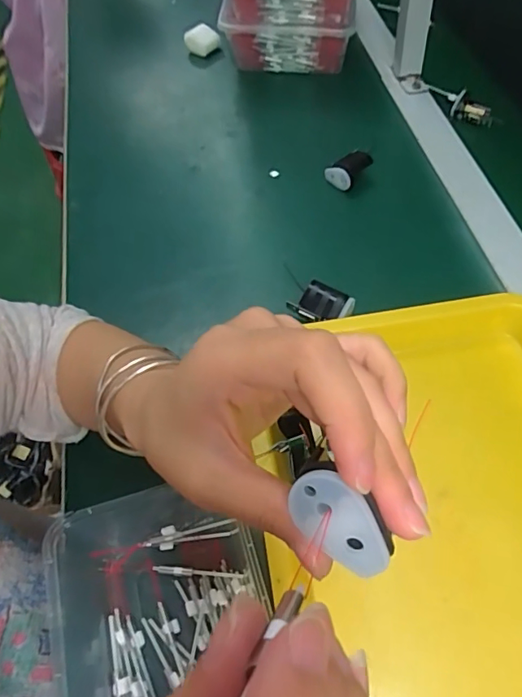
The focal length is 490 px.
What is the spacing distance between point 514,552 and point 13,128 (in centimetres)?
209.3

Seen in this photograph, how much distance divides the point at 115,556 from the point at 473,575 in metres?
0.238

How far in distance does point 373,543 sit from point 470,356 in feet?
0.957

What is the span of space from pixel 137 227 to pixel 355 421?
486mm

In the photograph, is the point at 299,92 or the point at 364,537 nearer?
the point at 364,537

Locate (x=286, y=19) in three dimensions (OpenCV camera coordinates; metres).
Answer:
(0.043, -0.377, 0.623)

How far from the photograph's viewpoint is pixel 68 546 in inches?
13.10

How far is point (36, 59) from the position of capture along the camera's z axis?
1315 mm

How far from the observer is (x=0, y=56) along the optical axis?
87.20 inches

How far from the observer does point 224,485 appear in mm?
158

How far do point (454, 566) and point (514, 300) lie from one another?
8.80 inches

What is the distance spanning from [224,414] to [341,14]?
631mm

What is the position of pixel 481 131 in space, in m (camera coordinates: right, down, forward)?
(0.275, -0.253, 0.585)

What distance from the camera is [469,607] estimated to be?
0.939ft

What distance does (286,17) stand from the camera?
0.621m

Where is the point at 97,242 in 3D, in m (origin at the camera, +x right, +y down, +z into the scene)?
(-0.160, -0.101, 0.562)

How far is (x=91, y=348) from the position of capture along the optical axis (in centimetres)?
32.8

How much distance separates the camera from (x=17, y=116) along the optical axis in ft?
6.356

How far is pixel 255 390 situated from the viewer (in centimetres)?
14.7
